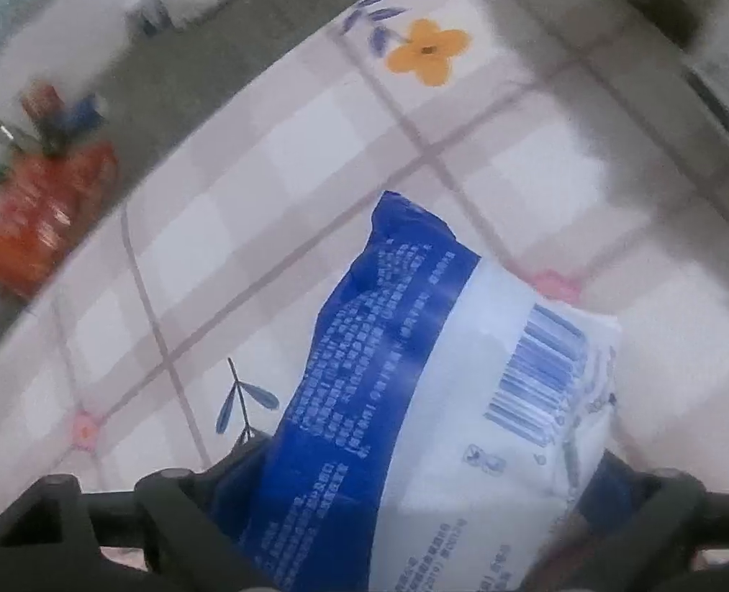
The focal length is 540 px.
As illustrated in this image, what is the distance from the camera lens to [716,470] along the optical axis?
142mm

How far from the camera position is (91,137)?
125.5cm

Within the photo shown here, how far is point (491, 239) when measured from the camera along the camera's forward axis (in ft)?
0.671

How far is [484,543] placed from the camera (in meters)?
0.105

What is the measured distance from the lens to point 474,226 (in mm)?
209

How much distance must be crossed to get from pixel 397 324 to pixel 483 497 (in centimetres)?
4.2

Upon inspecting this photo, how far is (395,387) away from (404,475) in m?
0.019

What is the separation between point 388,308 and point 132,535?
2.78 inches

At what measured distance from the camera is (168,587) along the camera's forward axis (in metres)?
0.058

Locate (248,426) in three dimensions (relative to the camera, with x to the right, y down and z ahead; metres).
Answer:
(-0.049, 0.054, 0.217)

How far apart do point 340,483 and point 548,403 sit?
4.9cm

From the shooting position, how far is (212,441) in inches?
8.76

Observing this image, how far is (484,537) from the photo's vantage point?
4.14 inches

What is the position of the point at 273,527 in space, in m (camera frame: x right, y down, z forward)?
(-0.021, 0.049, 0.107)

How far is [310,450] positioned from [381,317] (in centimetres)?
3.3

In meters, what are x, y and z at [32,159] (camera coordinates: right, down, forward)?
(-0.948, -0.405, 1.288)

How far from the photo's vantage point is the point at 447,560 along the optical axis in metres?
0.105
